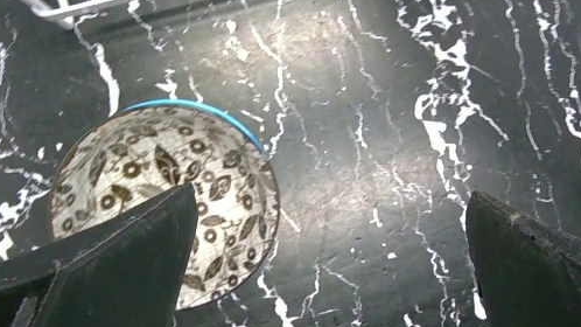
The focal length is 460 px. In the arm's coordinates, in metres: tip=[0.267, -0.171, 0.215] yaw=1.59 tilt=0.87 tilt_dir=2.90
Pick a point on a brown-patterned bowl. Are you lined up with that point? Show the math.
Brown-patterned bowl: pixel (152, 147)
Going straight down, the gripper lands at: (273, 163)
Offset right in the picture ≈ -0.069 m
Offset up in the picture ≈ 0.009 m
Picture right, in the arm's axes = (cos(yaw), sin(yaw)) = (cos(1.59), sin(1.59)) = (-0.019, 1.000)
Picture up, in the arm's axes = (-sin(yaw), cos(yaw)) = (-1.000, -0.019)
Move = offset right * picture right + offset up * picture up = -0.069 * (-0.019, 1.000) + 0.009 * (-1.000, -0.019) = (-0.008, -0.069) m
Target = tip + move = (0.267, -0.171) + (-0.008, -0.069) = (0.259, -0.240) m
Distance to move = sqrt((-0.008)^2 + (-0.069)^2) = 0.069 m
Lined up (within 0.02 m)? 0.069 >= 0.02, so no
